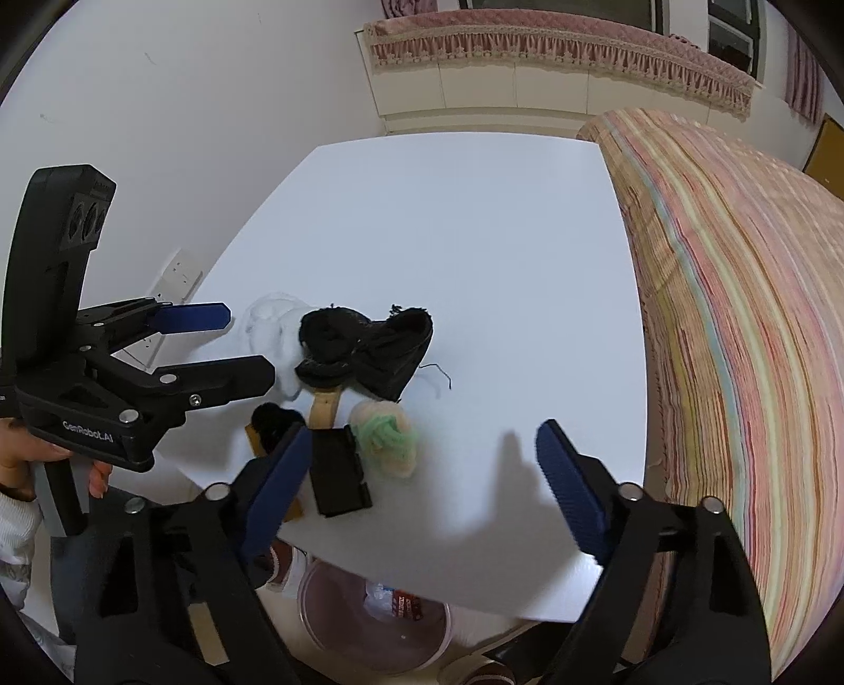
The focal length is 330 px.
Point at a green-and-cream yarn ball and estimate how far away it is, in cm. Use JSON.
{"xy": [388, 440], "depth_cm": 13.1}
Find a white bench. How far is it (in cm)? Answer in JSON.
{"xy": [474, 222], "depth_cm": 21.6}
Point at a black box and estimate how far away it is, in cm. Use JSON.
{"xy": [338, 475], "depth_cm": 13.4}
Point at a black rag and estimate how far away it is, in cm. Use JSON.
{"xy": [370, 343], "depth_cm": 13.8}
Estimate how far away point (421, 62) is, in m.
1.064
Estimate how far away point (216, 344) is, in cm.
20.3
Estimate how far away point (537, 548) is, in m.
0.110
